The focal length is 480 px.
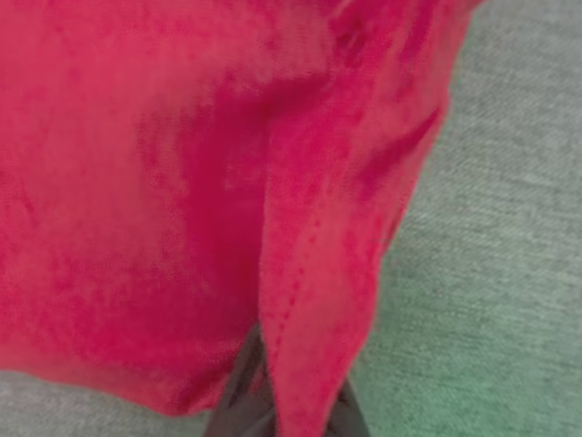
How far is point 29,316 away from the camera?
0.295ft

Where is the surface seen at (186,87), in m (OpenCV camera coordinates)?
(-0.019, -0.023, 0.087)

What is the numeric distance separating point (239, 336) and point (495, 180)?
0.058 metres

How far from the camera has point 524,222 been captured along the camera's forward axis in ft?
0.312

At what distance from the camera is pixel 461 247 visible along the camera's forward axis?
0.095m

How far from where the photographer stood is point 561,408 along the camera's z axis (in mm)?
95

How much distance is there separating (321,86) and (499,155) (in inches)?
1.48

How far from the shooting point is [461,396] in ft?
0.311

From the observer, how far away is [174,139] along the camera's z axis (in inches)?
3.45

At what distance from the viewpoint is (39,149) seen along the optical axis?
9.0cm

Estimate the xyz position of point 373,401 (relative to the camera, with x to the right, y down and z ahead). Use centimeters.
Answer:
(1.6, 3.6, 9.4)

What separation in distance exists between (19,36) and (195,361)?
0.228ft

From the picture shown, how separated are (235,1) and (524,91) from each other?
0.189ft

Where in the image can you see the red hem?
(304,326)

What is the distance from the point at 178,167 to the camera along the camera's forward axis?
0.289ft
